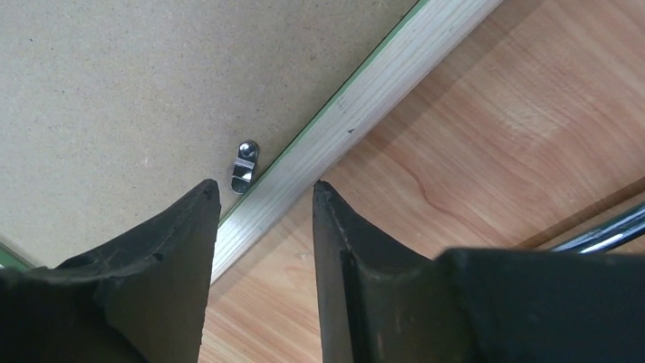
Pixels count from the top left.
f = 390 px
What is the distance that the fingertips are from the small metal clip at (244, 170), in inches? 0.6 in
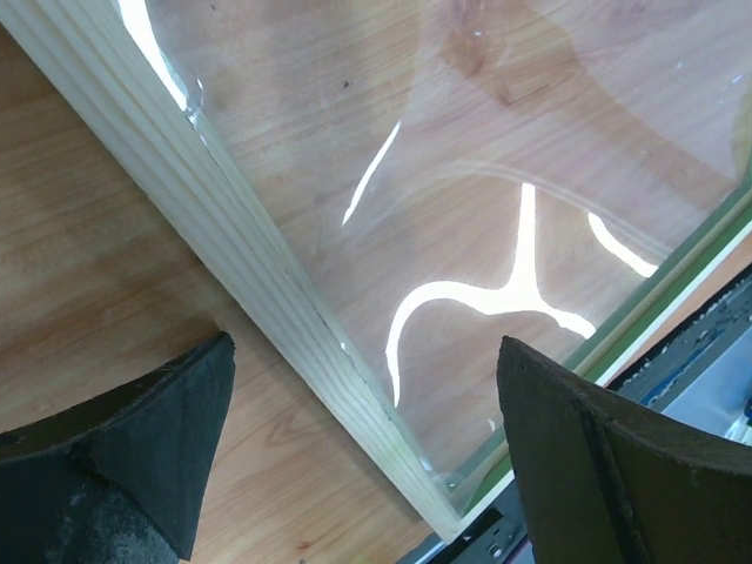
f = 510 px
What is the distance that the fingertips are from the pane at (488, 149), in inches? 3.4 in
